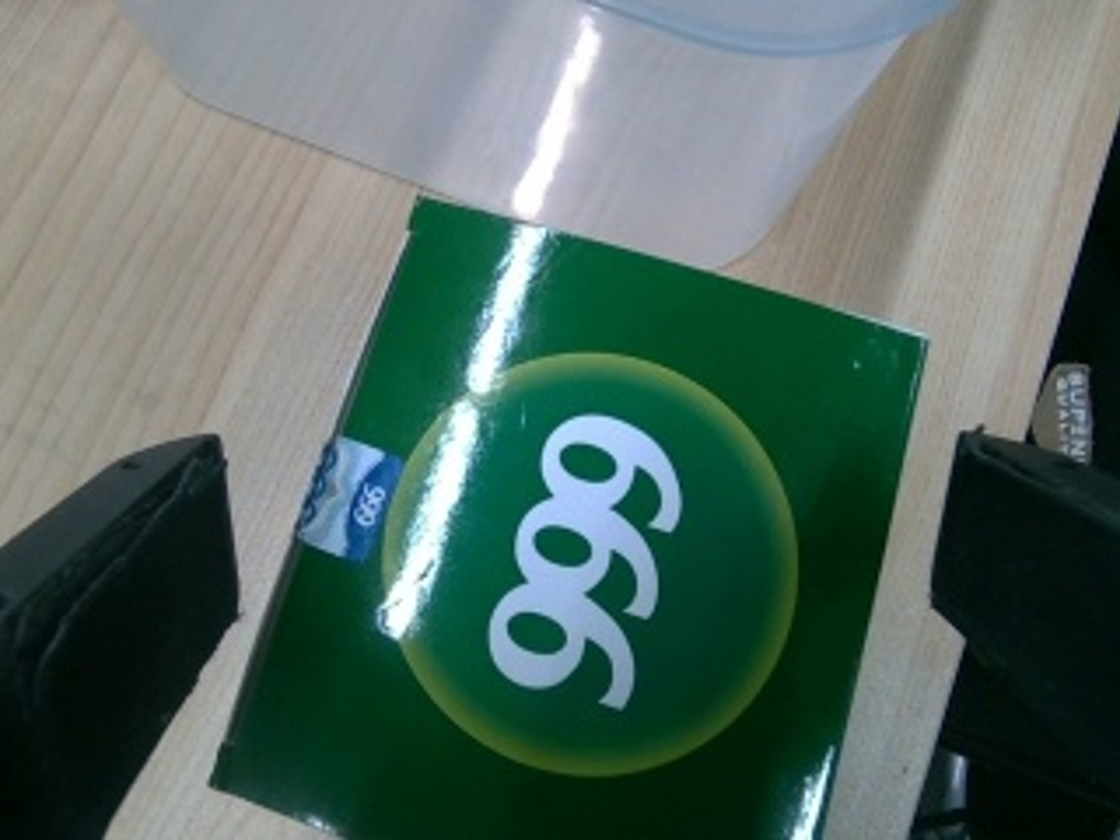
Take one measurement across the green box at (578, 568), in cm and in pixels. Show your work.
Physical size ≈ 7.5 cm
Endpoints: (308, 495), (859, 645)
Size in pixels = √((859 - 308)² + (645 - 495)²) = 571 px
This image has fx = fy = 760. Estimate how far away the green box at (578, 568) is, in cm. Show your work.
Depth = focal length × physical size / size in pixels = 760 × 7.5 / 571 = 10.0 cm
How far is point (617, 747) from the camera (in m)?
0.095
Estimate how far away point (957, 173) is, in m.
0.190
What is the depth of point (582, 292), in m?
0.107
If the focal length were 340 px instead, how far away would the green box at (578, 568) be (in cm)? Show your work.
Depth = focal length × physical size / size in pixels = 340 × 7.5 / 571 = 4.5 cm
